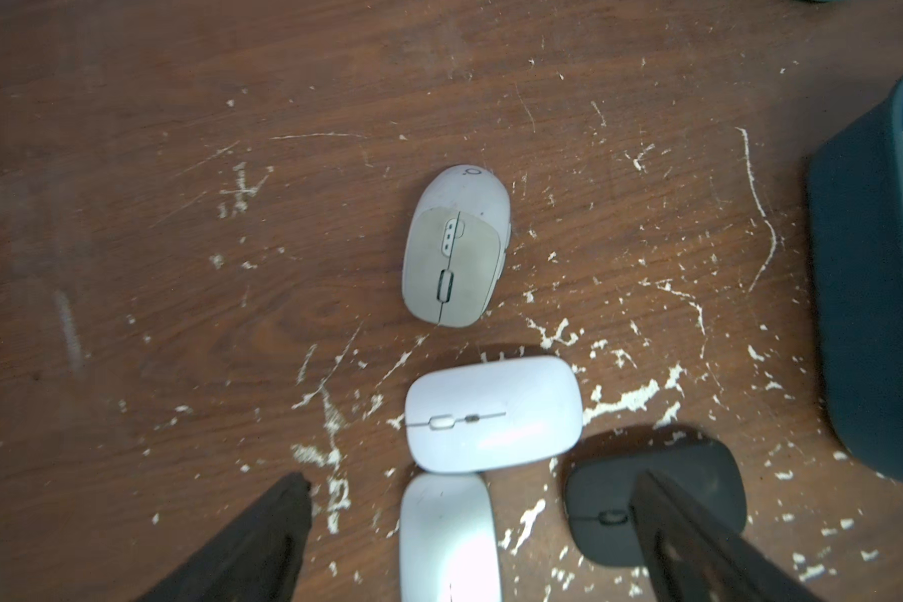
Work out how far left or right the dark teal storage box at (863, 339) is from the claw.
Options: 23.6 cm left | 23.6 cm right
23.6 cm right

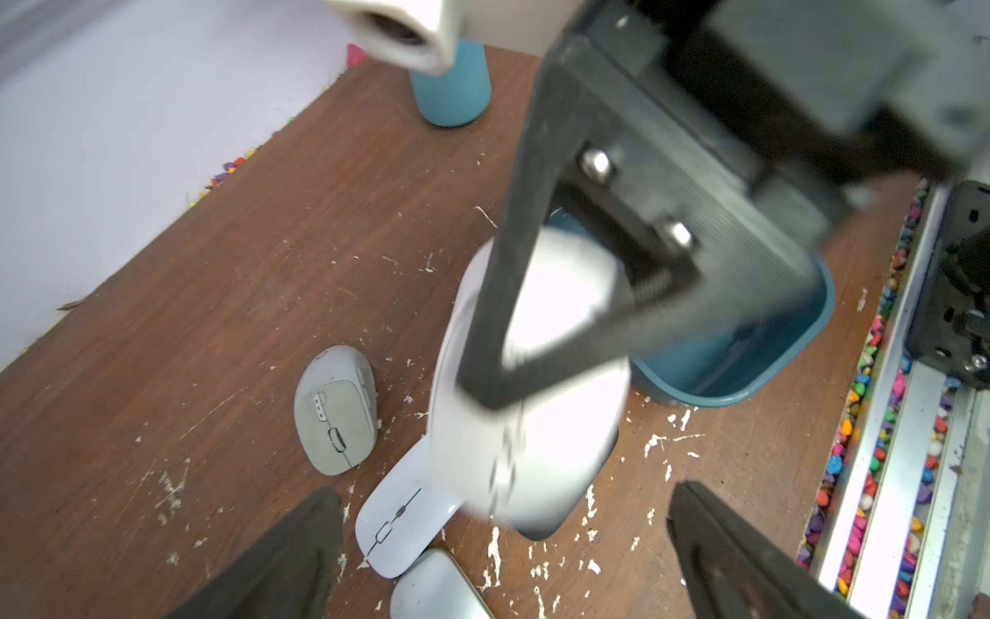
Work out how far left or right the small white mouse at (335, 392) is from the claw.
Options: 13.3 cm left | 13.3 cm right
13.3 cm left

